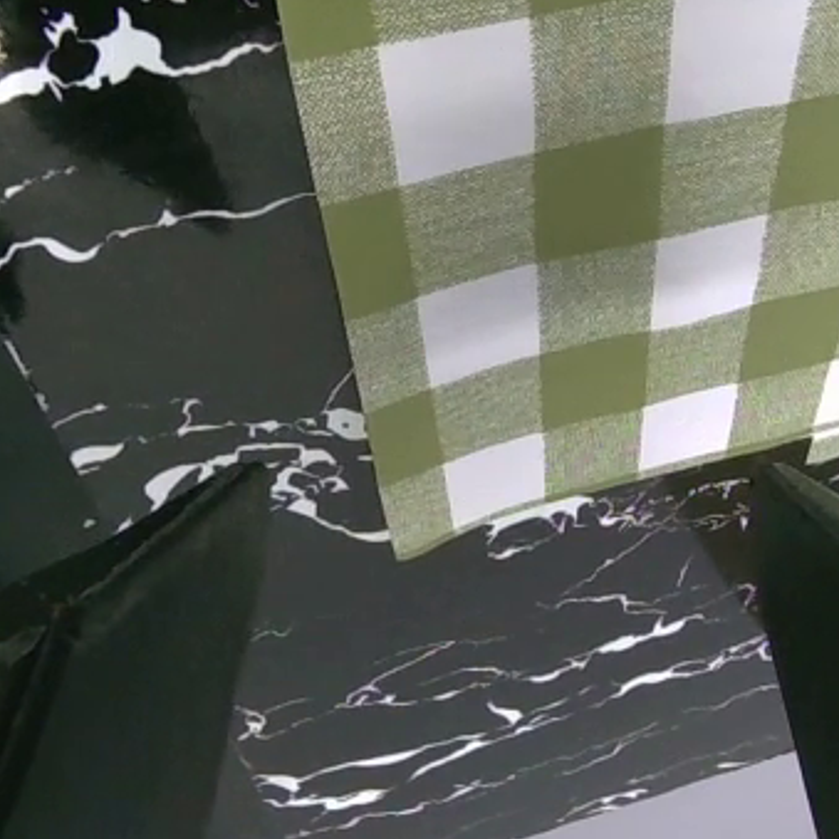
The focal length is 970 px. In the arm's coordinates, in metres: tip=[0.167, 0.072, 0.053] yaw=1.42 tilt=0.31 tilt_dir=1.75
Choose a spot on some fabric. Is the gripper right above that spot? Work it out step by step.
Fabric: at (761, 97)
Where the gripper would land: (432, 298)
Error right in the picture ~ 0.061 m
Error up in the picture ~ 0.032 m
Picture right, in the arm's axes = (cos(yaw), sin(yaw)) = (cos(1.42), sin(1.42)) = (0.150, 0.989)
Picture up, in the arm's axes = (-sin(yaw), cos(yaw)) = (-0.989, 0.150)
Move = error right * picture right + error up * picture up = 0.061 * (0.150, 0.989) + 0.032 * (-0.989, 0.150) = (-0.022, 0.065) m
Target = tip + move = (0.167, 0.072) + (-0.022, 0.065) = (0.145, 0.137) m
Distance to move = sqrt((-0.022)**2 + 0.065**2) = 0.069 m
Lined up (within 0.02 m)? 0.069 >= 0.02, so no
